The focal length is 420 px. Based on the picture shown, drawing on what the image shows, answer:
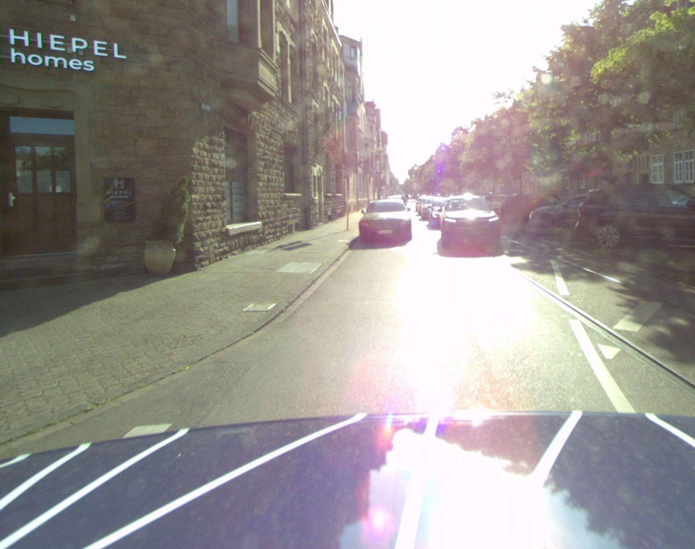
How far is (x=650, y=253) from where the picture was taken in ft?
29.9

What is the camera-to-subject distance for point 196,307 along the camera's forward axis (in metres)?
7.24

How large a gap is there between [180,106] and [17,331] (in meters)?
4.51

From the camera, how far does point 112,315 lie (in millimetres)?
6945

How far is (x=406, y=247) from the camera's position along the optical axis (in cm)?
1357

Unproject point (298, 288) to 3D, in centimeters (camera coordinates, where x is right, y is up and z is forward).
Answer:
(-81, -21, 830)

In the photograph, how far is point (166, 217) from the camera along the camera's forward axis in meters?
8.48

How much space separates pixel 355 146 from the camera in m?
34.2

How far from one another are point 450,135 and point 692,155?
2668 cm

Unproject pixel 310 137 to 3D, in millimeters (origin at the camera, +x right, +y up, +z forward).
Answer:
(-1514, 6095, 18612)

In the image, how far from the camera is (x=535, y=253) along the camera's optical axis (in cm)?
1087

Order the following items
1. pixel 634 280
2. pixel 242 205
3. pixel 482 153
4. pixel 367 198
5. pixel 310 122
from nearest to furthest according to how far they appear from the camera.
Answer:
pixel 634 280 < pixel 242 205 < pixel 310 122 < pixel 482 153 < pixel 367 198

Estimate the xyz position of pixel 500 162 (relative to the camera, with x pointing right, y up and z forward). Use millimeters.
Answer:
(8406, 6024, 21146)

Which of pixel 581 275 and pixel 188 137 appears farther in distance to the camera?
pixel 188 137

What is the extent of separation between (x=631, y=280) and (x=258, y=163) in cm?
1023

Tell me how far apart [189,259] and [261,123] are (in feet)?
18.7

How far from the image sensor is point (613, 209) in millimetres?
9272

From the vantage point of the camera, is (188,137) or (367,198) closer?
(188,137)

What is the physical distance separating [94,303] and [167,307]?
1205 mm

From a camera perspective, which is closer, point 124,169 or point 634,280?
point 634,280

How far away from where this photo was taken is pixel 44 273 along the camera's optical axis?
880cm

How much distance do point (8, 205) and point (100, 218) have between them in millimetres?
1547

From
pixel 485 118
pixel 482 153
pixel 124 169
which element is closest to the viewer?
pixel 124 169
